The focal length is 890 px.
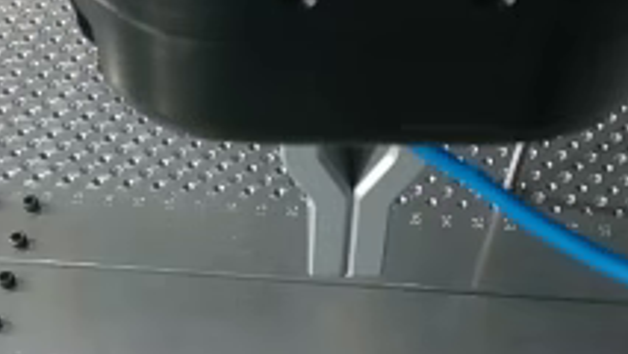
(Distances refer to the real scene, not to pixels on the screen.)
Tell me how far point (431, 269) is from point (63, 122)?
27.5 cm

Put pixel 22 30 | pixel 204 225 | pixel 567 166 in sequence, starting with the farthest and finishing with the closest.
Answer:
pixel 22 30 > pixel 567 166 > pixel 204 225

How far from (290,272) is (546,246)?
163 millimetres

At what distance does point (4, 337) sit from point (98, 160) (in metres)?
0.145

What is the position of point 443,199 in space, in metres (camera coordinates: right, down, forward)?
(0.085, 0.015, 0.590)

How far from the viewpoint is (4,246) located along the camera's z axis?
1.789ft

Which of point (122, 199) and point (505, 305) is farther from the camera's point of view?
point (122, 199)

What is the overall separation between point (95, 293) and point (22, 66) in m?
0.219

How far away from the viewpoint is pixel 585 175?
0.610m

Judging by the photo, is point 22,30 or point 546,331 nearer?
point 546,331

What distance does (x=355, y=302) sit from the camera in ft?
1.742

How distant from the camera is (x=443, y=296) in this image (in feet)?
1.765

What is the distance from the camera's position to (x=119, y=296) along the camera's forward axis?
0.525m

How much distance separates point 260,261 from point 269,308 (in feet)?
0.116

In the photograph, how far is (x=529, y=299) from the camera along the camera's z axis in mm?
539

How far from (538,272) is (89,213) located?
0.283 metres

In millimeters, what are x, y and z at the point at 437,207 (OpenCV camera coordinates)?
(80, 20, 585)

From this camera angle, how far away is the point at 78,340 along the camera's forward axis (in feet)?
1.648

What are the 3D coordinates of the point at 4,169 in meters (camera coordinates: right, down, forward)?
(-0.205, -0.005, 0.589)

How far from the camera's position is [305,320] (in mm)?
520

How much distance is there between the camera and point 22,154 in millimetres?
598

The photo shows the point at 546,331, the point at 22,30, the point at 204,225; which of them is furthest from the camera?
the point at 22,30

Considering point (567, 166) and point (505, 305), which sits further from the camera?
point (567, 166)
